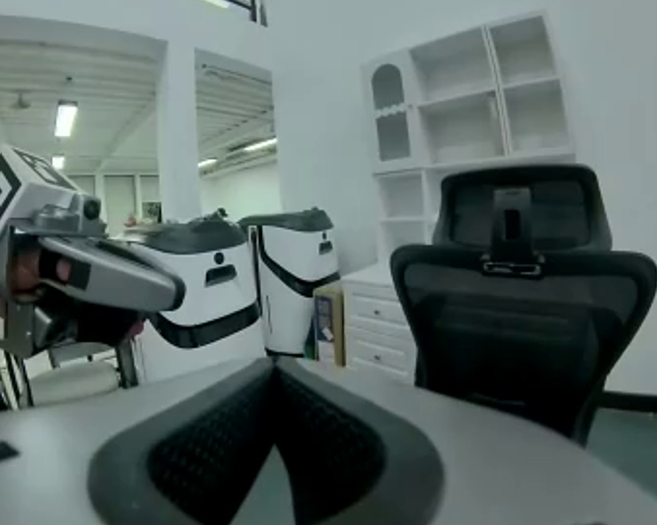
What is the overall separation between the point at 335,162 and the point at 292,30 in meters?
1.240

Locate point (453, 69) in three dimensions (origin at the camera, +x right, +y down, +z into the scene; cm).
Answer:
(70.3, -99.3, 132.6)

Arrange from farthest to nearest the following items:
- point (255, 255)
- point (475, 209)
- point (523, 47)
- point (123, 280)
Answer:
point (255, 255), point (523, 47), point (475, 209), point (123, 280)

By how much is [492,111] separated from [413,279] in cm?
103.9

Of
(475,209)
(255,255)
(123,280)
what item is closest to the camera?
(123,280)

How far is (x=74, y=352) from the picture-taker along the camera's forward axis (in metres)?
1.310

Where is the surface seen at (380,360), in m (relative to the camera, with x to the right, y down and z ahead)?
(0.239, 0.449, 1.345)

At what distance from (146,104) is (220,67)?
1694mm

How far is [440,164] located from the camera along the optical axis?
1.383 m

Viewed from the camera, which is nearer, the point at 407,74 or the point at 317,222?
the point at 407,74

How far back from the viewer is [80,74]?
1.808 meters

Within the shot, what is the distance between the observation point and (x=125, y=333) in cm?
20.0

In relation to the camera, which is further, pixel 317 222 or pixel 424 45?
pixel 317 222

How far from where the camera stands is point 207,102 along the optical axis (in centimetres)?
312.5

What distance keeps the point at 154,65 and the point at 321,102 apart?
1.703m

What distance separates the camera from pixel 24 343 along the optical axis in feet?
0.474

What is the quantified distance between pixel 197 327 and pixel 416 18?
1.985m

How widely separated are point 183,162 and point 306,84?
3.632ft

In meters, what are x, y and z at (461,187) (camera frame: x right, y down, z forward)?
(0.269, -0.142, 0.560)

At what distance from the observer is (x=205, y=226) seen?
1145 mm

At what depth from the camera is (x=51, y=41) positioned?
122.6cm

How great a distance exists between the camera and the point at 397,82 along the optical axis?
1.408 metres

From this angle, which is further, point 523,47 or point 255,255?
point 255,255
